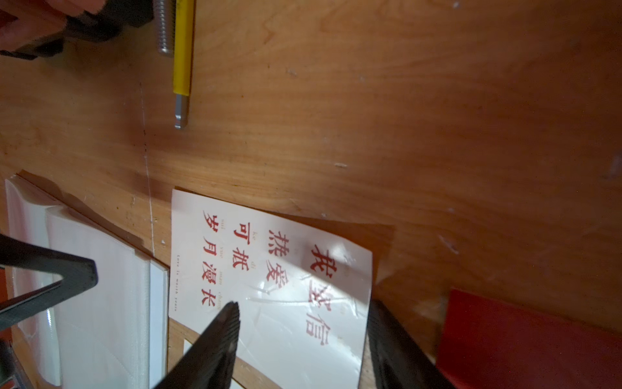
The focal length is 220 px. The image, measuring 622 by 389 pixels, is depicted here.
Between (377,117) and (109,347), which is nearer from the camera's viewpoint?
(377,117)

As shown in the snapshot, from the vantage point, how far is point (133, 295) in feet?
0.631

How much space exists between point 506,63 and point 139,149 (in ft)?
0.742

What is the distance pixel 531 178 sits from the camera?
69 millimetres

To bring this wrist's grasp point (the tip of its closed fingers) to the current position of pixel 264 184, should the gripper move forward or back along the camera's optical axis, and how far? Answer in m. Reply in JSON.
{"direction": "forward", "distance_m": 0.025}

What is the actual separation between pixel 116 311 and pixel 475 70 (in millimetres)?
313

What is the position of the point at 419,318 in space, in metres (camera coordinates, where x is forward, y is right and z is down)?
(0.088, 0.047, 0.049)

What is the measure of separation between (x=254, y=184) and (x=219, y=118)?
44 mm

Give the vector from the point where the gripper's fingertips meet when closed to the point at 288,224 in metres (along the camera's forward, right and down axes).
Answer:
(0.019, -0.009, -0.034)

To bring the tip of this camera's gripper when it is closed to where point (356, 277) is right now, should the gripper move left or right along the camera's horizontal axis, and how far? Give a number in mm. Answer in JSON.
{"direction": "right", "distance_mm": 23}

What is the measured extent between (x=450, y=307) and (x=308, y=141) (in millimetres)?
86

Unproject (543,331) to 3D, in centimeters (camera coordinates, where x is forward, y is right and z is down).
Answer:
(7.1, 7.7, 4.3)

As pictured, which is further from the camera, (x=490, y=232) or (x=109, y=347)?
(x=109, y=347)

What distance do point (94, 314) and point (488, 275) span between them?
0.349 m

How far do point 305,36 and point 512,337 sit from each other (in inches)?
5.38

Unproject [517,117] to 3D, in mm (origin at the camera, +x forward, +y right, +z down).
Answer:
(69, 68, -22)

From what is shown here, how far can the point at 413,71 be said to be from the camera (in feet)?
0.269

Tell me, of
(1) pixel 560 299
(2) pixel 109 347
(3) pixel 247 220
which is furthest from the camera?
(2) pixel 109 347

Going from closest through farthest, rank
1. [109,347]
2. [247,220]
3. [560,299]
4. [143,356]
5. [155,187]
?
[560,299] → [247,220] → [155,187] → [143,356] → [109,347]

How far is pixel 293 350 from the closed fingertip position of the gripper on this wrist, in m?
0.041

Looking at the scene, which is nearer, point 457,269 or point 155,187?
point 457,269

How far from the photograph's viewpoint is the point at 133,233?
192 mm

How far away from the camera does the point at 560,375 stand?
0.070 m

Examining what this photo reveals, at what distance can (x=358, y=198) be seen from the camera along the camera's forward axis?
0.096m

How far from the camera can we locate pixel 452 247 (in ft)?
0.265

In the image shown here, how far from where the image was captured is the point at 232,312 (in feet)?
0.291

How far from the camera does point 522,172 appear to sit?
70mm
